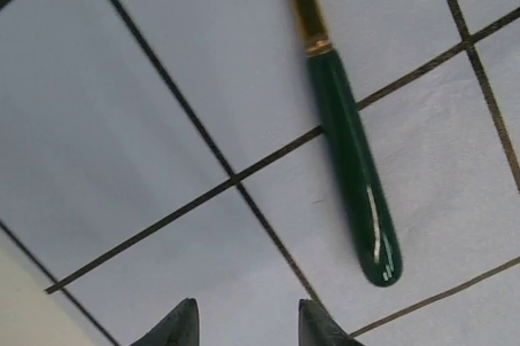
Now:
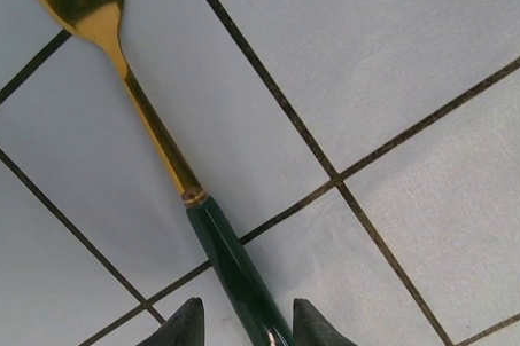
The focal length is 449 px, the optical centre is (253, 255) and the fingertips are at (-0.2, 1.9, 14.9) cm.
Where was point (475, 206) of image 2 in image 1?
out of view
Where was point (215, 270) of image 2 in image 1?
[325, 139]
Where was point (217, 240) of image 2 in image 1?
[334, 102]
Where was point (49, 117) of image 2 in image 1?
out of view
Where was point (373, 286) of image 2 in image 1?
[479, 172]
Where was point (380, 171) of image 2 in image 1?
[516, 34]
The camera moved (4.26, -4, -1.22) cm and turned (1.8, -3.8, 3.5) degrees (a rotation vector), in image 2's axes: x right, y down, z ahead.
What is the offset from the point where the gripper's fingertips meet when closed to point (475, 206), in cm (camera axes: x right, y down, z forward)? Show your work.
In image 1: out of view, so can't triangulate
Depth ~ 14.4 cm
Right of the camera = (x - centre x) * depth / focal length = (475 - 253) * 14.4 / 449 = 7.1 cm
Down from the camera = (y - centre y) * depth / focal length = (206 - 255) * 14.4 / 449 = -1.6 cm
From the fingertips = (right, down, depth) - fingertips = (7.1, -1.6, 14.4) - (-0.2, 1.9, 14.9) = (7.3, -3.5, -0.5) cm
Would the fingertips close on that exact spot? no
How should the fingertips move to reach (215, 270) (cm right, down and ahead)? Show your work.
In image 1: (325, 139)
Lens distortion: small
Without the rotation = (325, 139) rotated by (-1.8, 3.8, -3.5) degrees = (348, 147)
Shift in x = 348 - 215 = 133 px
Pixels from centre = 348 - 253 = 95 px
Depth = (focal length * move right - pixels from centre * move ahead) / shift = (449 * 4.26 - 95 * (-1.22)) / 133 = (1912.74 - (-115.9)) / 133 = 2028.64 / 133 = 15.3 cm
Right of the camera = (x - centre x) * depth / focal length = (215 - 253) * 15.3 / 449 = -1.3 cm
Down from the camera = (y - centre y) * depth / focal length = (270 - 255) * 15.3 / 449 = 0.5 cm
From the fingertips = (right, down, depth) - fingertips = (-1.3, 0.5, 15.3) - (-0.2, 1.9, 14.9) = (-1.1, -1.4, 0.4) cm
Would the fingertips close on that exact spot? maybe
